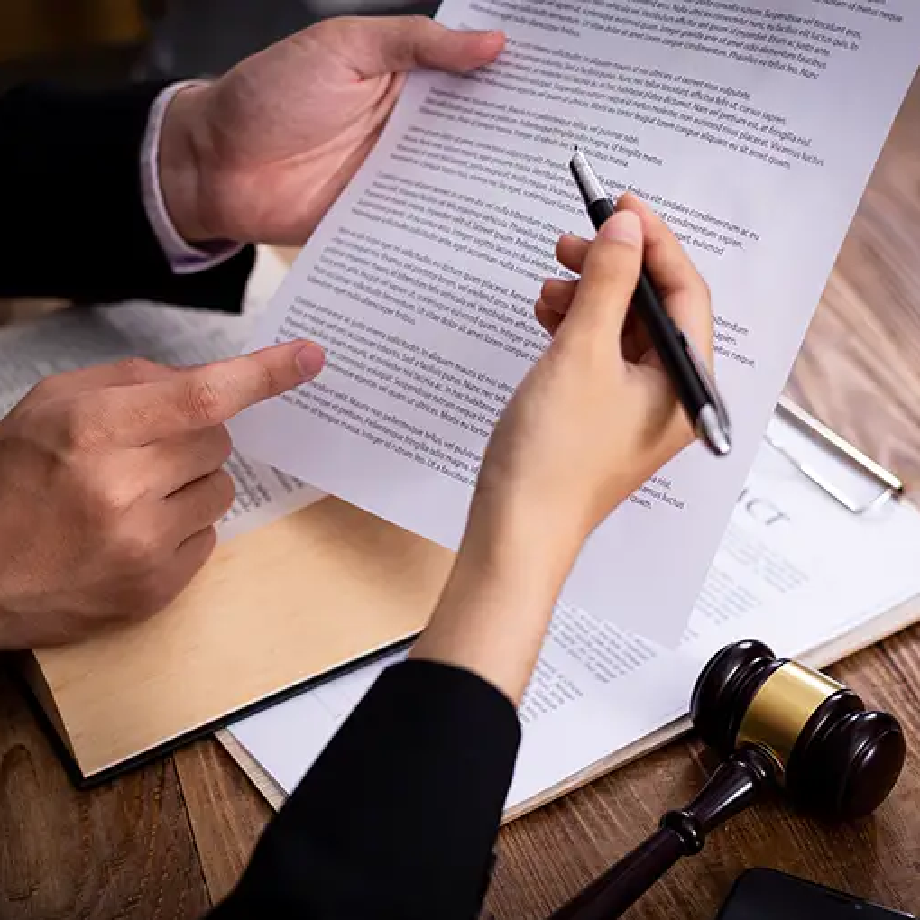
1. Quick one: depth of the clipboard clip seen at [839, 450]?
85.9 centimetres or so.
2. Quick one: depth of pixel [130, 262]?
94.4 centimetres or so.
3. Quick one: depth of pixel [318, 267]?
84.6 centimetres or so.
4. Quick one: depth of pixel [204, 424]?
78.2 centimetres or so.
5. Quick one: depth of pixel [892, 632]?
78.3 centimetres or so.
6. What is the true 3D distance from pixel [130, 262] to the clipboard clip seen at [839, 450]?
Looks like 33.7 centimetres.
